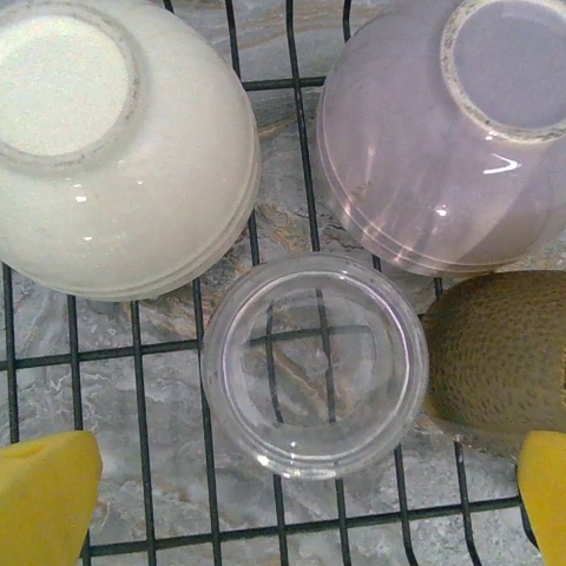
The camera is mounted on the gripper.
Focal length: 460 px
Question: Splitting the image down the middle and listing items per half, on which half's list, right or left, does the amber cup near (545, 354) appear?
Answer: right

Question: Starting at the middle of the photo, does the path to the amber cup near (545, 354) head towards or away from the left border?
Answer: away from

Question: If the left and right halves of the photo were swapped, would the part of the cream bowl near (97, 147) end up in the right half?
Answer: yes

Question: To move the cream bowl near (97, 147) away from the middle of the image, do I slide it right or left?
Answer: left

